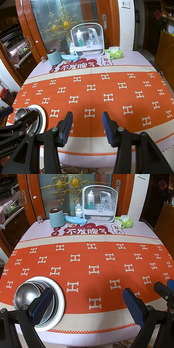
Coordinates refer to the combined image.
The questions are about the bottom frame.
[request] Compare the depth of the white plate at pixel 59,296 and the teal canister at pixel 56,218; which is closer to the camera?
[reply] white plate
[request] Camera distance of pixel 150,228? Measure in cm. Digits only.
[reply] 219.8
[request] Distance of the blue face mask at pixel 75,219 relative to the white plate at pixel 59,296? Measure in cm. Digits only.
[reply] 53.3
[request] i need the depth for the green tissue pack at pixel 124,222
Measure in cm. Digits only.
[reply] 57.3
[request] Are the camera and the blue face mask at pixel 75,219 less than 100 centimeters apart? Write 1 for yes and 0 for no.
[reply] 1
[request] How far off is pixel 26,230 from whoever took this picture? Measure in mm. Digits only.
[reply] 1467
